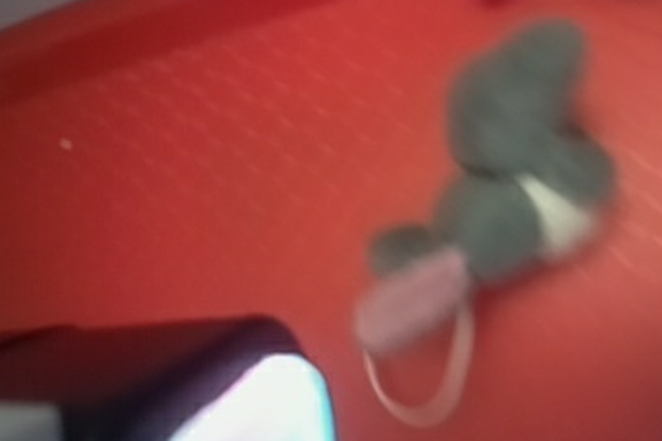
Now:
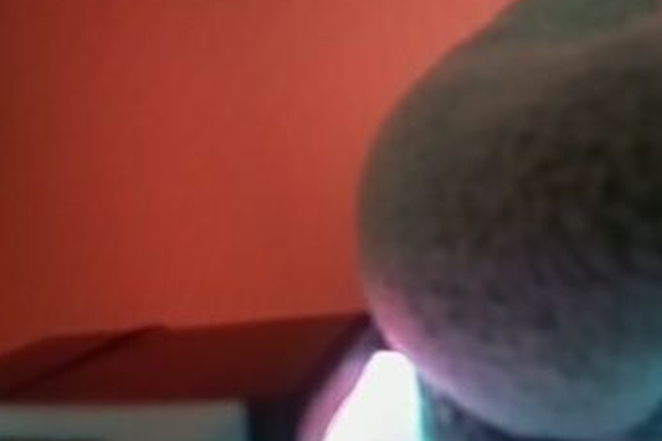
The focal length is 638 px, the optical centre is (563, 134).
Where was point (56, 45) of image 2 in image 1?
[95, 293]
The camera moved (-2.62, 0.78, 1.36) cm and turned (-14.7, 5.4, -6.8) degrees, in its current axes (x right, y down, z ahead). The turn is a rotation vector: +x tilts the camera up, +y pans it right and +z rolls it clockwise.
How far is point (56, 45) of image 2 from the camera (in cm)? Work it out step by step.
Same point in image 1: (95, 293)
Lens distortion: too large to triangulate
Depth by eye ≈ 16.3 cm
